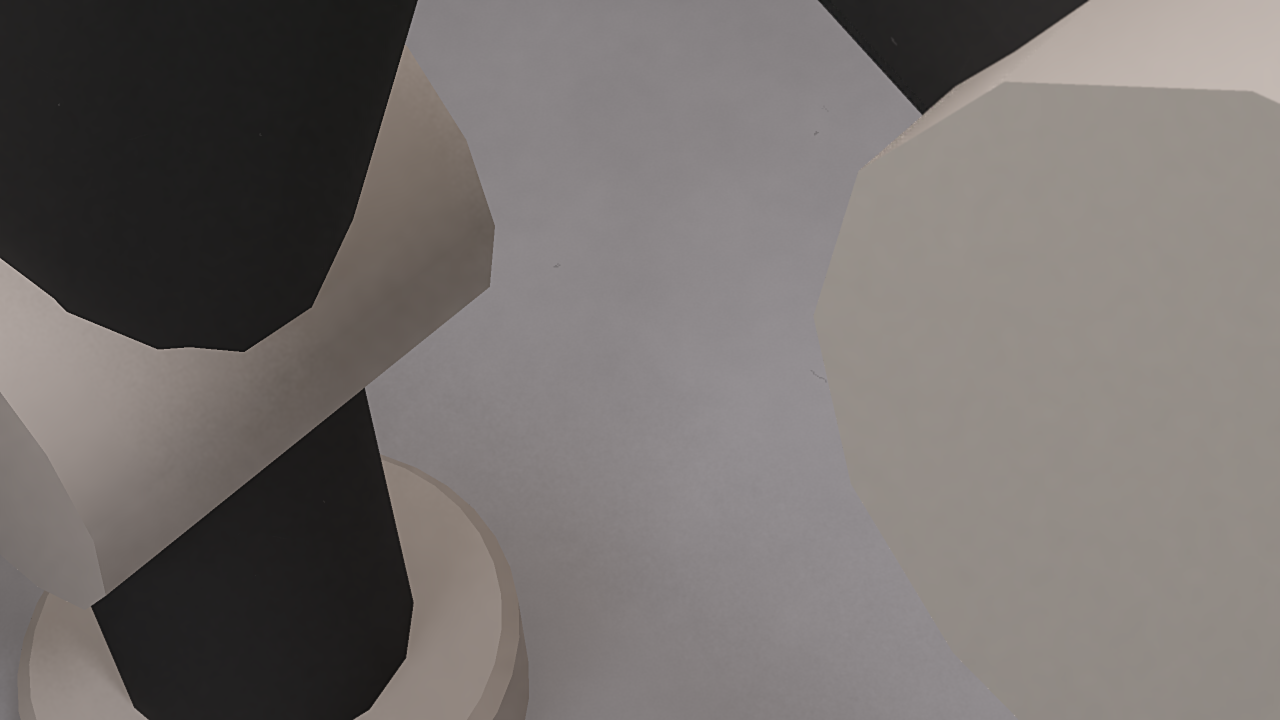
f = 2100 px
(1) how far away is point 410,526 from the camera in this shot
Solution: 54.3 cm.
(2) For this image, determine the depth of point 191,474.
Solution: 39.3 cm.
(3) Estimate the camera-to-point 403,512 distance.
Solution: 54.6 cm.
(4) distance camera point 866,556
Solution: 57.2 cm.
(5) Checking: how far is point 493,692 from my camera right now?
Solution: 51.0 cm.
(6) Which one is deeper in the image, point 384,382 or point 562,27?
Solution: Point 562,27.
